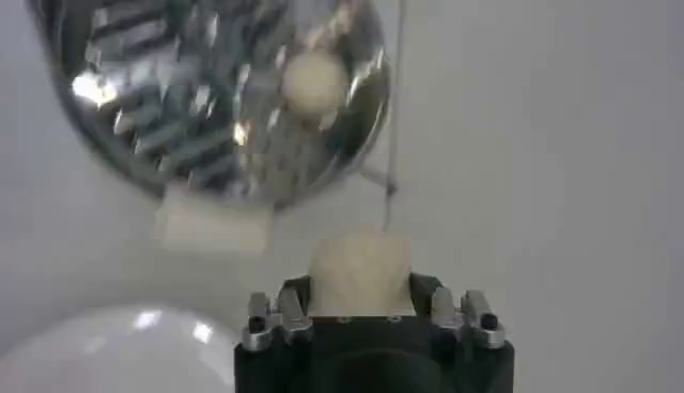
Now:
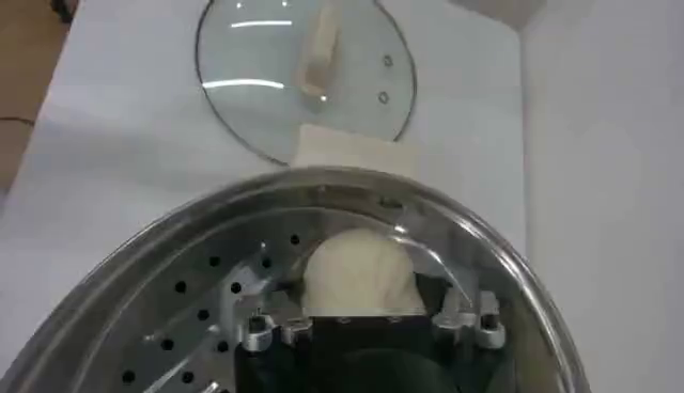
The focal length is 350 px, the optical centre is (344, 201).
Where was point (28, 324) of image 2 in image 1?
out of view
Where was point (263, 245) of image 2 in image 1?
out of view
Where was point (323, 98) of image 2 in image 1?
out of view
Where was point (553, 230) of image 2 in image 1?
[411, 72]
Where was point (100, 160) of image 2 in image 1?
out of view
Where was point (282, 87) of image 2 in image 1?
out of view
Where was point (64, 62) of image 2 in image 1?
out of view
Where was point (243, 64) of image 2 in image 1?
out of view
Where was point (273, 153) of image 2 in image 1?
out of view
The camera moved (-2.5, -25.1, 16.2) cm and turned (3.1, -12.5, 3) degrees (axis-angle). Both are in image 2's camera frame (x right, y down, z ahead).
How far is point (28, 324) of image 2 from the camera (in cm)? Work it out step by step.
Same point in image 1: out of view, so can't triangulate
Depth by eye: about 30.7 cm
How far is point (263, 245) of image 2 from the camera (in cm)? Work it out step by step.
Same point in image 1: out of view, so can't triangulate
Depth by eye: about 22.6 cm
